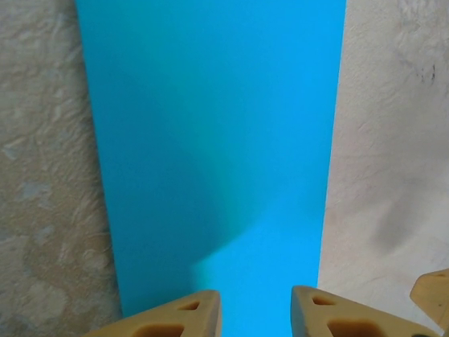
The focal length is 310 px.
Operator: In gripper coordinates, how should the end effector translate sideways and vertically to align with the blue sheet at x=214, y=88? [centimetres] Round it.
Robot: 1 cm left, 6 cm up
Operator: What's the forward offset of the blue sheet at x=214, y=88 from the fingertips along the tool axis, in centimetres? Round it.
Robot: 2 cm
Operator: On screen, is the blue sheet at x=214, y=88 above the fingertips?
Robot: yes
